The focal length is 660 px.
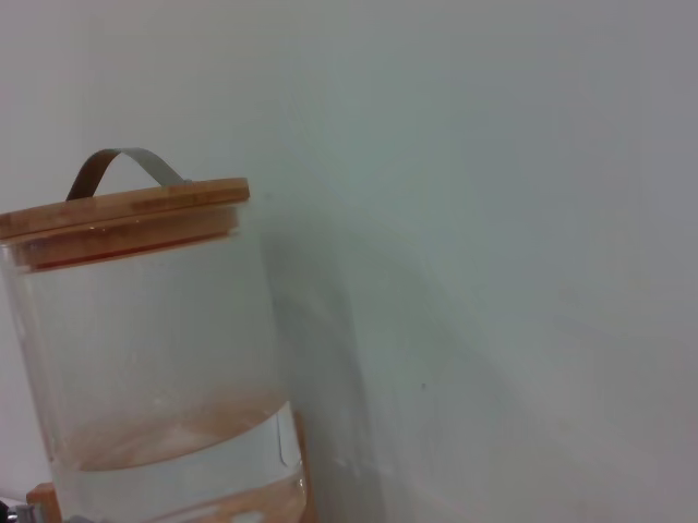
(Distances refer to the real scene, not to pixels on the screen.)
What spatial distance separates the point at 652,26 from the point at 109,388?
0.347 m

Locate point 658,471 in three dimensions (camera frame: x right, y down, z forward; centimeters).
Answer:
(17.3, 11.9, 38.4)

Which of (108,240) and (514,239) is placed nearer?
(108,240)

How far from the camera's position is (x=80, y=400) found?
1.221 feet

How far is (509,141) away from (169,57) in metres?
0.290

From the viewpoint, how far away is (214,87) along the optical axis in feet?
1.666

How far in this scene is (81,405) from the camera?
372mm

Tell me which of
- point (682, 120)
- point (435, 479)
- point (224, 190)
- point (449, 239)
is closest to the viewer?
point (682, 120)

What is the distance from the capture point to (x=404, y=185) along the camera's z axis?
435mm

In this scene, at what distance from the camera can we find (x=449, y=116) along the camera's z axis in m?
0.407

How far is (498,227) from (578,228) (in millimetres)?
47

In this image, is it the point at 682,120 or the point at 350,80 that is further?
the point at 350,80

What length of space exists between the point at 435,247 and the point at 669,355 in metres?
0.150

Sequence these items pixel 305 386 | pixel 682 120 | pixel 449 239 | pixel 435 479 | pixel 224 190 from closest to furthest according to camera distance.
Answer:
pixel 682 120, pixel 224 190, pixel 449 239, pixel 435 479, pixel 305 386

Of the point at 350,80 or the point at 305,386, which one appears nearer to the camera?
the point at 350,80

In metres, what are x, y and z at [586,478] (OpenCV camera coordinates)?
(0.141, 0.131, 0.408)

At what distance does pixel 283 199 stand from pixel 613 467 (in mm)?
286

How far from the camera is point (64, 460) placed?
1.233ft

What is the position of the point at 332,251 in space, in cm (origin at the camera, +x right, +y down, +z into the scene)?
(-1.8, -1.0, 47.9)

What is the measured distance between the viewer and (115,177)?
1.399 ft

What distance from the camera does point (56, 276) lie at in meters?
0.361

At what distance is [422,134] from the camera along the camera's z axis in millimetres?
420

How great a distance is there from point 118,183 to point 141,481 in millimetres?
186
